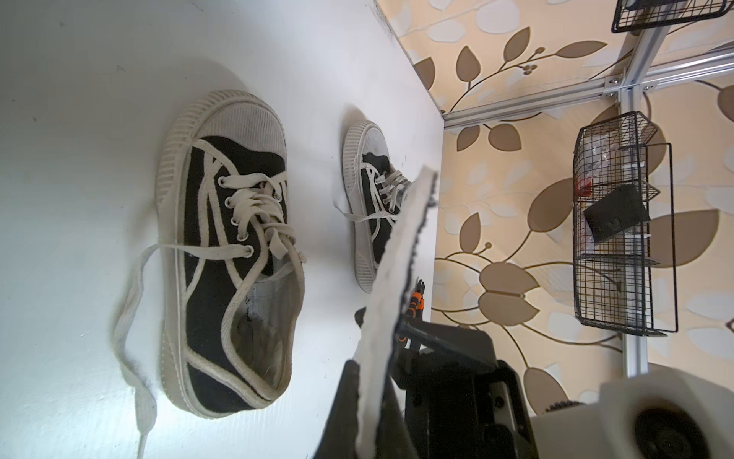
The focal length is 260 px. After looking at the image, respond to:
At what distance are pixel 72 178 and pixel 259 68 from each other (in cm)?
17.5

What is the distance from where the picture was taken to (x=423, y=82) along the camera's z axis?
0.640 m

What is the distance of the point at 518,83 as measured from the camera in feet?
2.067

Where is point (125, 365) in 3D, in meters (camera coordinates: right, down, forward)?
(-0.166, 0.089, 0.177)

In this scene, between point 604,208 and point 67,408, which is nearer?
point 67,408

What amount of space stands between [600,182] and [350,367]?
627 millimetres

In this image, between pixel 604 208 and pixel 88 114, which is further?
pixel 604 208

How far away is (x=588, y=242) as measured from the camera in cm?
51.1

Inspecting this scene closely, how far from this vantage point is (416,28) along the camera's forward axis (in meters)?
0.511

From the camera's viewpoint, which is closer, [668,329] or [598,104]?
[668,329]

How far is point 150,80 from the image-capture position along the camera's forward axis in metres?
0.187

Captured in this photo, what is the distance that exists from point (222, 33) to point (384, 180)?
0.231 meters

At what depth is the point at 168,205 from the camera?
178 mm

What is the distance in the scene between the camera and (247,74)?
0.814 ft

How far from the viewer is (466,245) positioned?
730 mm

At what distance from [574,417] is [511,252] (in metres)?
0.603

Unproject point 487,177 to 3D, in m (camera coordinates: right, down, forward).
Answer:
(0.347, -0.137, 0.726)
